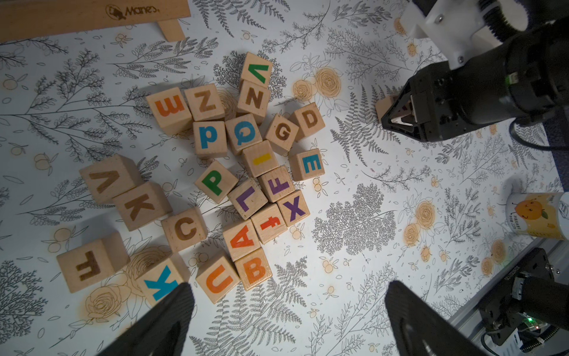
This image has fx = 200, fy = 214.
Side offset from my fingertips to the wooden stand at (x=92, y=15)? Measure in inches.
The side offset from the fingertips to the wooden stand at (x=92, y=15) works out to 6.0 in left.
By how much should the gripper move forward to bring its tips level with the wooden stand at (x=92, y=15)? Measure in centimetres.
Looking down the gripper's axis, the fingertips are behind the wooden stand at (x=92, y=15) by 12.9 cm.
